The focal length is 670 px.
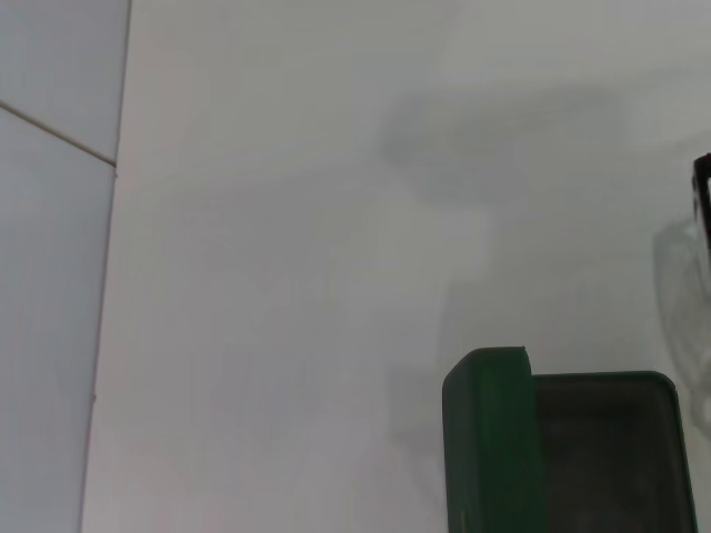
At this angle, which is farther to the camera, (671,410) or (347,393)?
(347,393)

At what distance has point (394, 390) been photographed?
0.991ft

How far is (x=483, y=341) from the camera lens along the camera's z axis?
0.29m

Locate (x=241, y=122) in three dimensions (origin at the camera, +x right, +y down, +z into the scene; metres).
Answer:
(-0.061, -0.084, 0.389)

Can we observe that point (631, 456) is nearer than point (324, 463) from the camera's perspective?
Yes

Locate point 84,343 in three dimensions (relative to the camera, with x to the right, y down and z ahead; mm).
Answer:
(-144, 41, 372)

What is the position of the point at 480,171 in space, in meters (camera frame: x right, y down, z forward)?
(0.061, -0.045, 0.312)

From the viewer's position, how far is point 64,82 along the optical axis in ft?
1.25

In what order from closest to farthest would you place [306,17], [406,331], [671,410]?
1. [671,410]
2. [406,331]
3. [306,17]

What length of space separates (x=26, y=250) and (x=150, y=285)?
0.07 meters

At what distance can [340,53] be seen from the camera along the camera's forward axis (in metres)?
0.37

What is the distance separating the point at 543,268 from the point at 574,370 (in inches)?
1.74

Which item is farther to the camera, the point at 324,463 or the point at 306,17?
the point at 306,17

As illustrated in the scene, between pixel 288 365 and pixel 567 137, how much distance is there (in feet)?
0.55

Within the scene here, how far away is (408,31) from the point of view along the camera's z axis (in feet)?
1.16

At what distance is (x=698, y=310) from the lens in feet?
0.84

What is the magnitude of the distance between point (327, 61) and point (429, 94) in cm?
6.9

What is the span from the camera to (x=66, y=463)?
0.35 metres

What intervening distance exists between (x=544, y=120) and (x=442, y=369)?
12.0 centimetres

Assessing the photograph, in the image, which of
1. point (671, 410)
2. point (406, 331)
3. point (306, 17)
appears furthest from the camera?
point (306, 17)

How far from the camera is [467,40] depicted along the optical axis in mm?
334

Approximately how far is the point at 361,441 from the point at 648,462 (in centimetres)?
11.7

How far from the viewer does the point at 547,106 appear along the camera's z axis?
305mm
